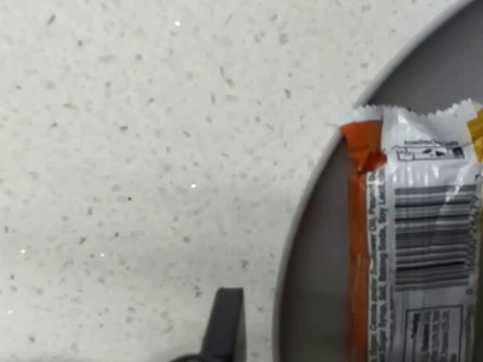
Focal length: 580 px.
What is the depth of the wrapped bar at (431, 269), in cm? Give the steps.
True size ≈ 4.0 cm
Edge pixels: (348, 271), (478, 268)
Size in pixels = √((478 - 348)² + (271 - 268)²) = 130 px
Depth = focal length × true size / size in pixels = 580 × 4.0 / 130 = 17.8 cm
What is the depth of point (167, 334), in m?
0.215
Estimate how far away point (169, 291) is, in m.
0.209
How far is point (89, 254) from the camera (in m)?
0.206
